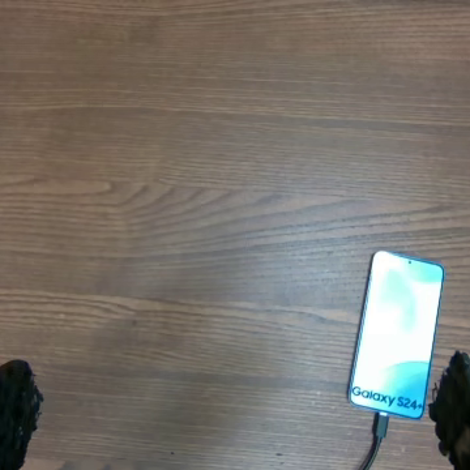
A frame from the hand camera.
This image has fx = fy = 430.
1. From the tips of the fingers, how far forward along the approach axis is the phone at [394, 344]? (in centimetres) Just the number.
26.7
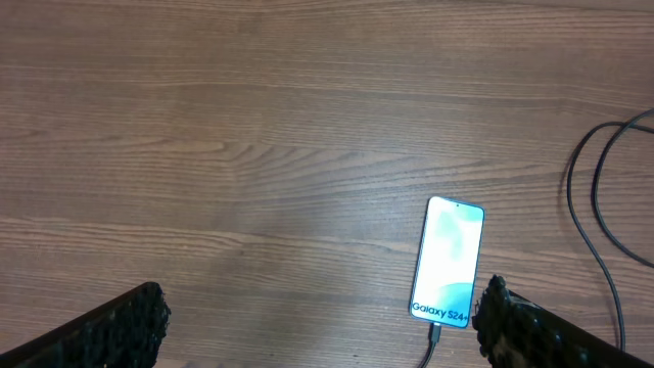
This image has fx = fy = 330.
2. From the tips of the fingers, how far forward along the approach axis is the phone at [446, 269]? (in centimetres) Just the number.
26.7
